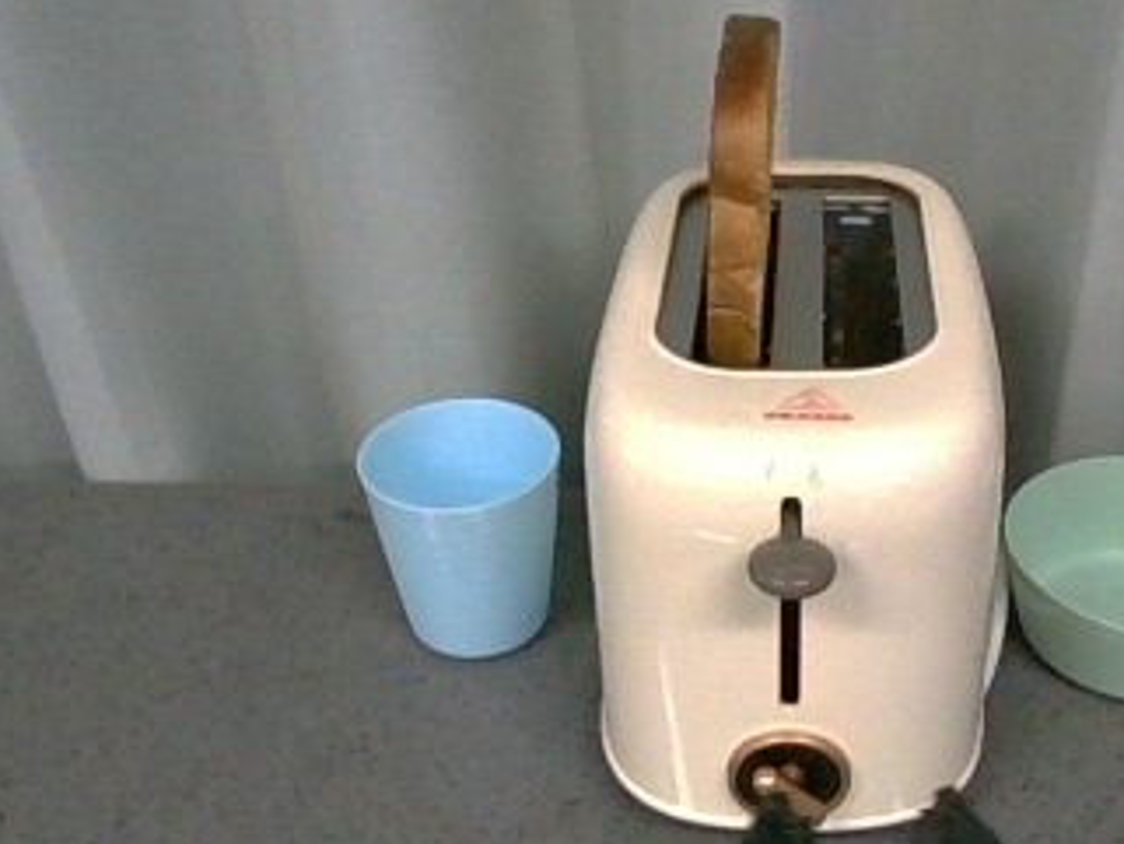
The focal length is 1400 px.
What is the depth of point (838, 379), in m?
0.420
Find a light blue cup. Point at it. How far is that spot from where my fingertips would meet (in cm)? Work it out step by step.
Where the fingertips would meet: at (835, 840), depth ≈ 10.2 cm
Light blue cup: at (460, 474), depth ≈ 58.1 cm
Forward = object depth - fingertip depth = 58.1 - 10.2 = 47.9 cm
Right of the fingertips ≈ -11.3 cm
Down from the fingertips ≈ -5.1 cm
Distance = √(forward² + right² + down²) = √(47.9² + (-11.3)² + (-5.1)²) = 49.5 cm
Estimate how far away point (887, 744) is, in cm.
44.6
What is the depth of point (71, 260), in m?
0.596
